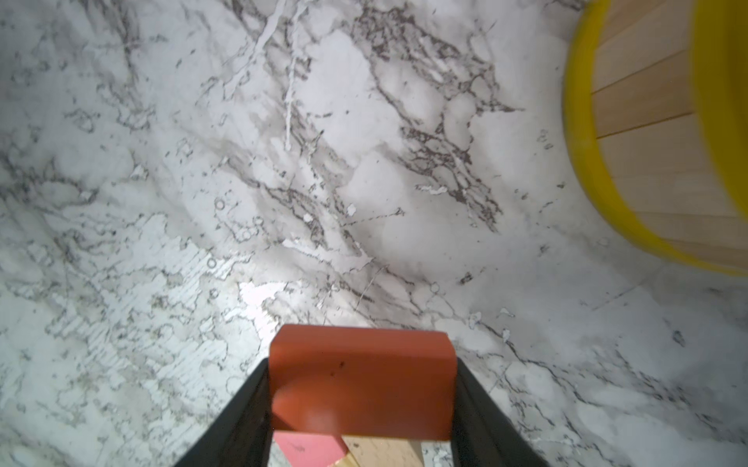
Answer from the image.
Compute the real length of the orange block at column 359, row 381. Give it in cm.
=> Around 5.9 centimetres long.
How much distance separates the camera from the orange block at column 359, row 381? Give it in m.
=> Roughly 0.083 metres.
